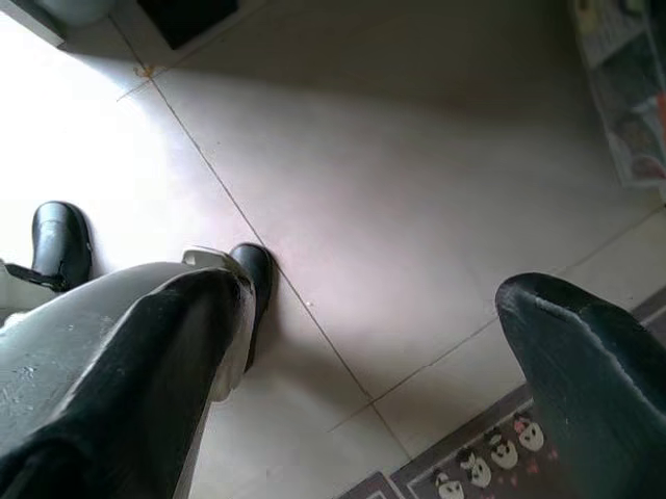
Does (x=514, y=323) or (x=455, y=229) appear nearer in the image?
(x=514, y=323)

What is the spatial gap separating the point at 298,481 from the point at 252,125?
55.6 cm

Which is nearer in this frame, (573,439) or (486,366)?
(573,439)

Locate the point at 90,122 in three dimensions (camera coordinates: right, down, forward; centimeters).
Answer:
(-34.3, -17.3, 59.0)

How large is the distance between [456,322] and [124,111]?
1.904ft

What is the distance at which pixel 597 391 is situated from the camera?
0.067 m

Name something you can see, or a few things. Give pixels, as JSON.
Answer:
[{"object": "tiles", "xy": [396, 177]}]

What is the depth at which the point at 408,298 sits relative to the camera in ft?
2.127

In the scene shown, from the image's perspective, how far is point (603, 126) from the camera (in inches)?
25.75

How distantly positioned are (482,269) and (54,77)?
0.675 metres

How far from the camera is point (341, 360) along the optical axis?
2.138ft

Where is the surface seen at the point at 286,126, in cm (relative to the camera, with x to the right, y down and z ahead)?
(-6.8, -17.3, 61.1)

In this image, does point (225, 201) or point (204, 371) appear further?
point (225, 201)

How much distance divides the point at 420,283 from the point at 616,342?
59.0 cm

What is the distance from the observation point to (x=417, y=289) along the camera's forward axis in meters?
0.648

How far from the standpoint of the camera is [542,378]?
0.272 ft

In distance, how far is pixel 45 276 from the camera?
54.7cm

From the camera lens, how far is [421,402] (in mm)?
663
